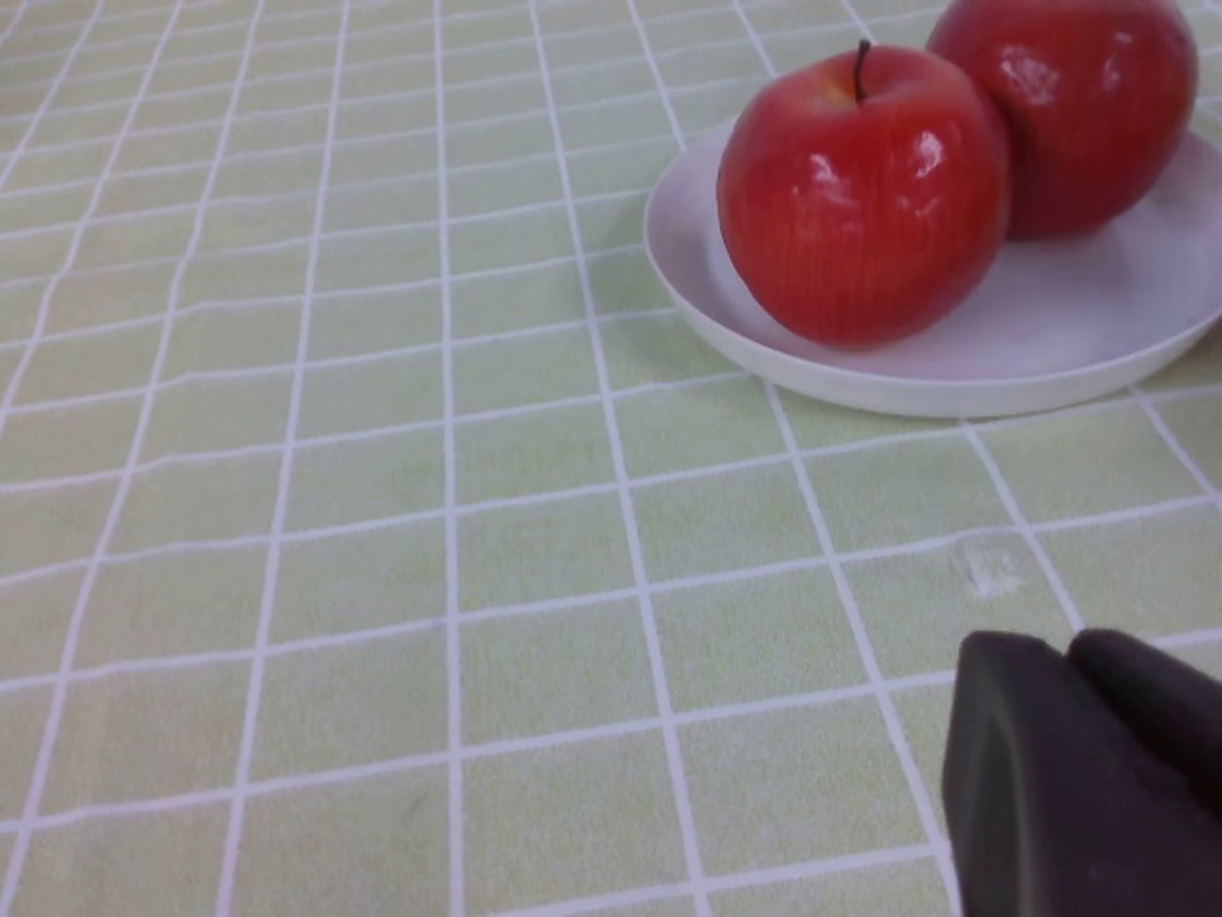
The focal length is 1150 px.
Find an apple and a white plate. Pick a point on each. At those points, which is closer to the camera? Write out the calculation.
Apple: at (863, 172), depth ≈ 29.9 cm
White plate: at (1066, 323), depth ≈ 35.0 cm
Compare the depths: 29.9 < 35.0
Closer to the camera: apple
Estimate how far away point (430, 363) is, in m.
0.38
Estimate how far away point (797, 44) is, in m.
0.53
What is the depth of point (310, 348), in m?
0.39
